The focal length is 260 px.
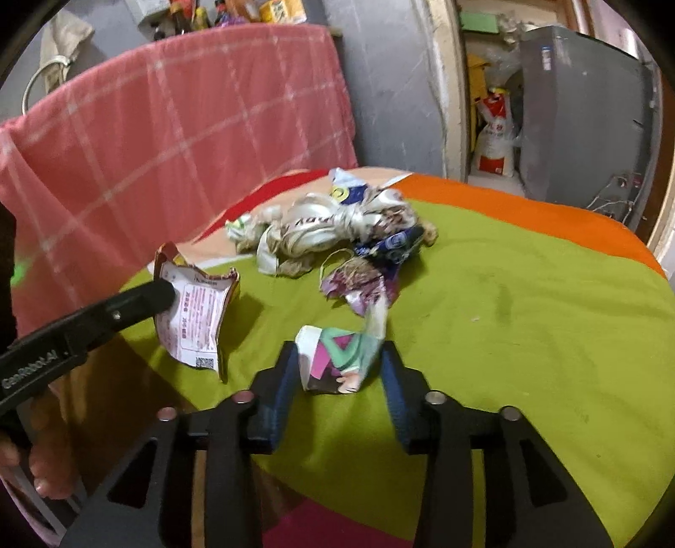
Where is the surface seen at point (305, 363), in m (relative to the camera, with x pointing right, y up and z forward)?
(-0.015, -0.040, 0.122)

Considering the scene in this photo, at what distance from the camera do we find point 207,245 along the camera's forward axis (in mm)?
215

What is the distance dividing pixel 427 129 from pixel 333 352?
1.879 feet

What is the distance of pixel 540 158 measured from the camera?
71.1 cm

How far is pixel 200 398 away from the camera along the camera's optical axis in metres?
0.116

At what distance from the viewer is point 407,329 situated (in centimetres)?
13.7

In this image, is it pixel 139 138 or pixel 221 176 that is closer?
pixel 139 138

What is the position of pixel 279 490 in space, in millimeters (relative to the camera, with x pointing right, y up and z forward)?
(-23, -87, 81)

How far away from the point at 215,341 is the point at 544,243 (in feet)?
0.751

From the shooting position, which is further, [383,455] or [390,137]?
[390,137]

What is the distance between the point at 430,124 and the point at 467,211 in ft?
1.435

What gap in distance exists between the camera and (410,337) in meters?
0.132

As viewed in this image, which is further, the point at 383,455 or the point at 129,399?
the point at 129,399

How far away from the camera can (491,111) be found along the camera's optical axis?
0.944 m

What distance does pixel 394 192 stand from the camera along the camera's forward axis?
15.6cm

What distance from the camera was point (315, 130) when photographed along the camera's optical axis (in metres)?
0.401

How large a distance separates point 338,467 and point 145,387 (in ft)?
0.421

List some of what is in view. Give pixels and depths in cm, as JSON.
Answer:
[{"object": "purple wrapper", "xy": [363, 282], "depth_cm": 15.3}, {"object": "pink checked cloth", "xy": [190, 126], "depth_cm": 21.8}, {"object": "small pastel paper packet", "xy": [337, 358], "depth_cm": 12.2}]
